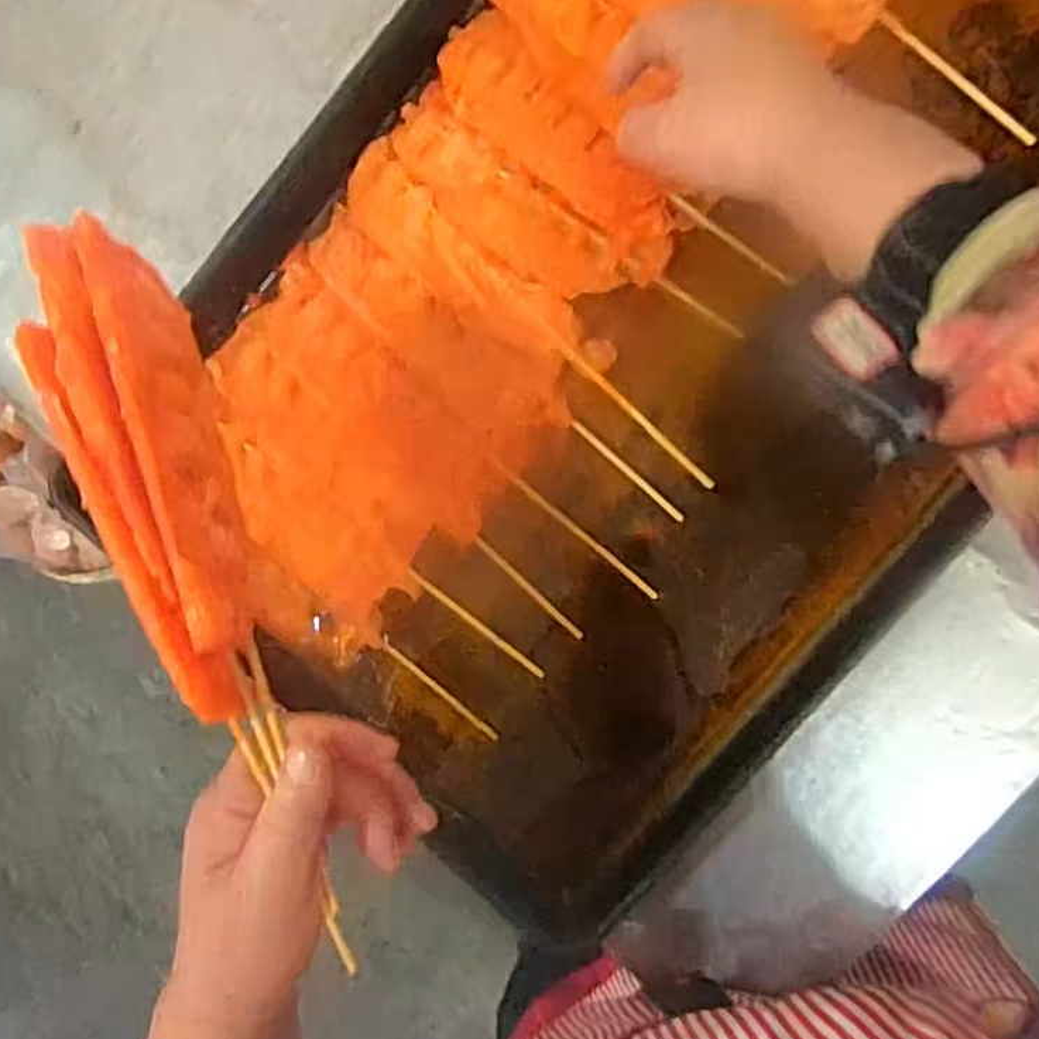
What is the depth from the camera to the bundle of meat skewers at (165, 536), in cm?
32.5
